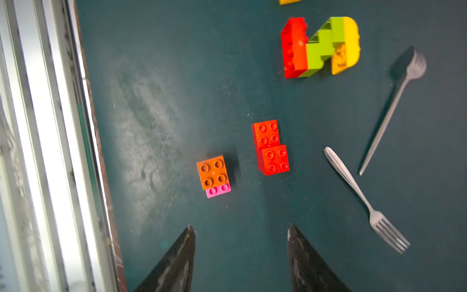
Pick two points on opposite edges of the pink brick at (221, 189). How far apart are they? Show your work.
Actual size ≈ 3.2 cm
Opposite edges: (206, 194), (230, 187)
Size in pixels = √((230 - 206)² + (194 - 187)²) = 25 px
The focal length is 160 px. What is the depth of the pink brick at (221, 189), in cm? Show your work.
Depth = focal length · actual size / size in pixels = 160 · 3.2 / 25 = 20.5 cm
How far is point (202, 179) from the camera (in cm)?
20.0
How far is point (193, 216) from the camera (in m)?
0.231
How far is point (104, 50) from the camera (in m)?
0.213
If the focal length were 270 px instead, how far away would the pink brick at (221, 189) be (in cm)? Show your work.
Depth = focal length · actual size / size in pixels = 270 · 3.2 / 25 = 34.6 cm
